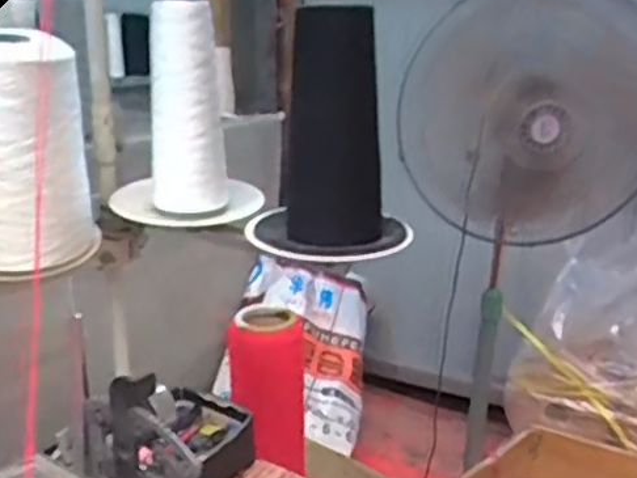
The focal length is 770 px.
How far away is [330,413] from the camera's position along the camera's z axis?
6.473 feet

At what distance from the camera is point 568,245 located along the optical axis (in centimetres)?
171.4

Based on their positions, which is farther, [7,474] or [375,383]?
[375,383]

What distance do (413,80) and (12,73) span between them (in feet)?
3.426

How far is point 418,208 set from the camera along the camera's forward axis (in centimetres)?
148.9

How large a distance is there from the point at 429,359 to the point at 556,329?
52.7 cm

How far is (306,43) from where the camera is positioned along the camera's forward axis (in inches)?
21.26

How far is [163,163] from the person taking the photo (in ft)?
2.001

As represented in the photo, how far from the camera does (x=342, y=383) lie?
2.047 meters

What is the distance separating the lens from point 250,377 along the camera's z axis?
0.926 metres

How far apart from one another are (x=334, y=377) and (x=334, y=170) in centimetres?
152.7

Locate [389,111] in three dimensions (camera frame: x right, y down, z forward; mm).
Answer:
(127, -226, 1376)

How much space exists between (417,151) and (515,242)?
39.3 centimetres

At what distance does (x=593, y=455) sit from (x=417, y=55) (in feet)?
2.545

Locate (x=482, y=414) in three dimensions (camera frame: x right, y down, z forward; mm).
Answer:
(494, 528, 2292)

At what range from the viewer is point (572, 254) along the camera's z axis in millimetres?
1733

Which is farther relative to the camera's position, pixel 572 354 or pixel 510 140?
pixel 572 354

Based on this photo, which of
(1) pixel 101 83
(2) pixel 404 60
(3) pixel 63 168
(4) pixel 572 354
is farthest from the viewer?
(4) pixel 572 354

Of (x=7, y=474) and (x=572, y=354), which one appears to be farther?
(x=572, y=354)

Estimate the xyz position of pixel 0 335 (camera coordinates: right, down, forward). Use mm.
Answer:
(-576, 176, 1416)

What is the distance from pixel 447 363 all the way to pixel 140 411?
182.1 cm

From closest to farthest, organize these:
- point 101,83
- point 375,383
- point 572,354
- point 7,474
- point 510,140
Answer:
point 7,474, point 101,83, point 510,140, point 572,354, point 375,383

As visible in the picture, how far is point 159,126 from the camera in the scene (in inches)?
23.68
